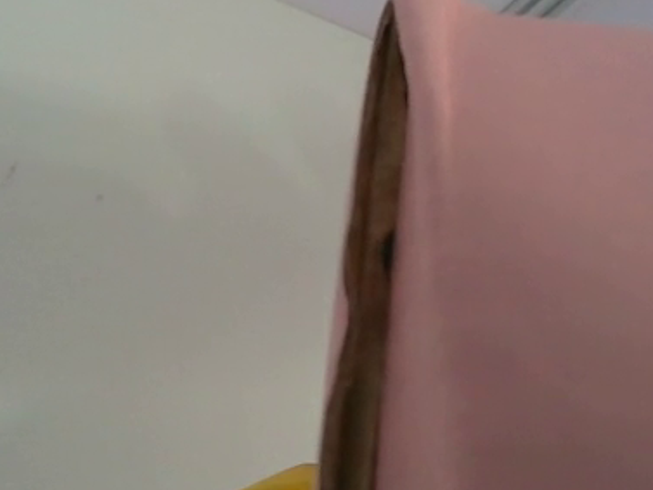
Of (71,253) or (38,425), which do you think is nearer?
(38,425)

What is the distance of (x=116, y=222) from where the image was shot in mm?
321

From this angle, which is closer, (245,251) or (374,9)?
(245,251)

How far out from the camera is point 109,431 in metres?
0.259

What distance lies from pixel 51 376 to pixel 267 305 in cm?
13.0

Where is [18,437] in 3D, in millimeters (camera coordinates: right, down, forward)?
(-106, 66, 234)

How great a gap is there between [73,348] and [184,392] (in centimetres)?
5.1

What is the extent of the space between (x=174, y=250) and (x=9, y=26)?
142 mm

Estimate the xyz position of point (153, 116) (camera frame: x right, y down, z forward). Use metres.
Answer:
(-0.097, -0.072, 0.385)

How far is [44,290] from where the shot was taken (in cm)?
27.5

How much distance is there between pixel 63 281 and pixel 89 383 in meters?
0.046

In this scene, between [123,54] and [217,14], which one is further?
[217,14]

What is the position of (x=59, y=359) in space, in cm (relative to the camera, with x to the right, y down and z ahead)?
(-10.2, 4.4, 26.2)

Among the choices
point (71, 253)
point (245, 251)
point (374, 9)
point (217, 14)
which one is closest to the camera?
point (71, 253)

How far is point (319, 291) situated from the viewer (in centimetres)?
40.2

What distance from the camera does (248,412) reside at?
0.311 meters

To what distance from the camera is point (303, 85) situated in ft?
1.779

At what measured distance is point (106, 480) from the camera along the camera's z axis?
9.73 inches

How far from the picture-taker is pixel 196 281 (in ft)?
1.104

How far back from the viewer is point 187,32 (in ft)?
1.525

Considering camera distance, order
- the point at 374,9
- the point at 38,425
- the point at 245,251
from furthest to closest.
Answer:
the point at 374,9, the point at 245,251, the point at 38,425

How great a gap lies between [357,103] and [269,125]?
148 mm

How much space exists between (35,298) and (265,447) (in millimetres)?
118
